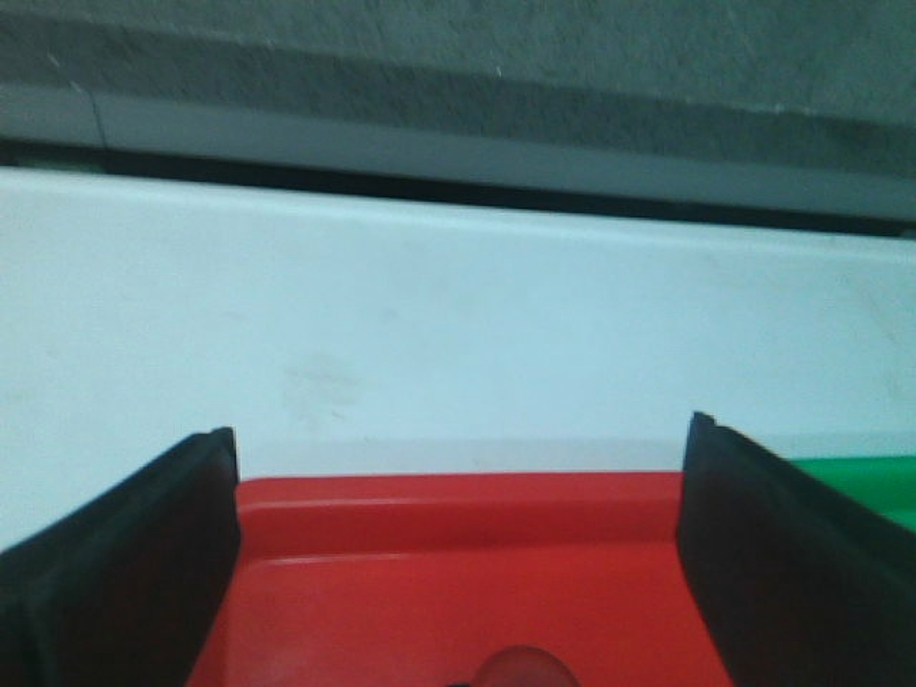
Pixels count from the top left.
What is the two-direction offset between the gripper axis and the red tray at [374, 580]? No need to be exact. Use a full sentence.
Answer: In the plane perpendicular to the gripper's axis, the tool must move to align with the red tray at [374, 580] by 1 inch to the left and 5 inches down.
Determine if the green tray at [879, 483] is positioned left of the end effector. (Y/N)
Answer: N.
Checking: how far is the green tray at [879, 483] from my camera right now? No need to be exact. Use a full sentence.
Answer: From the lens, the green tray at [879, 483] is about 15 inches away.
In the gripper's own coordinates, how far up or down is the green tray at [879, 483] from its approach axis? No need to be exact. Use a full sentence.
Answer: The gripper's vertical error to the green tray at [879, 483], expressed in its own frame, is 6 inches down.
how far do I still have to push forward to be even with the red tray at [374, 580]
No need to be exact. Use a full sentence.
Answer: The remaining forward travel before the fingers are even with the red tray at [374, 580] is 6 inches.
